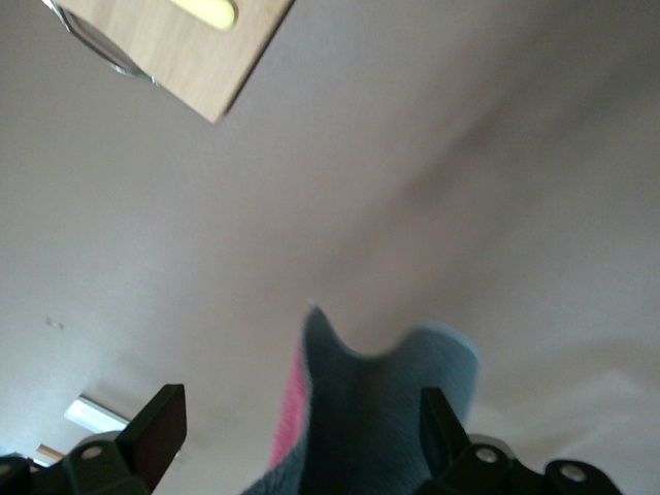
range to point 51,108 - 41.3 cm
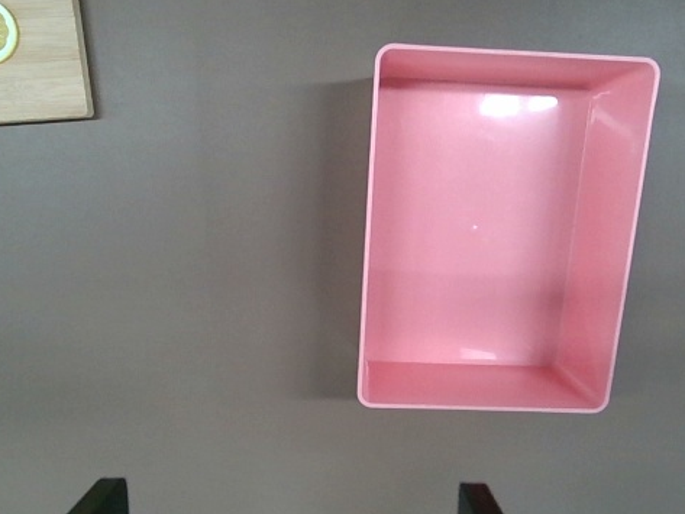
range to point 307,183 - 58.7 cm
